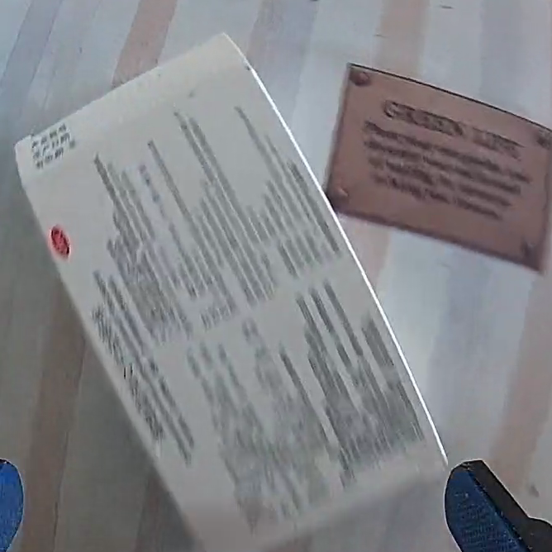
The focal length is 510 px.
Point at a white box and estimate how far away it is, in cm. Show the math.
Pixel: (221, 287)
Edge pixels: (104, 371), (351, 245)
Size in the image = √((351 − 104)² + (371 − 245)²) = 277 px
Actual size ≈ 7.2 cm
Depth = focal length × actual size ÷ size in the image = 510 × 7.2 ÷ 277 = 13.3 cm
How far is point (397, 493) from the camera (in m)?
0.144
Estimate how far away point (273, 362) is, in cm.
12.9
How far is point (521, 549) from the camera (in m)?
0.072
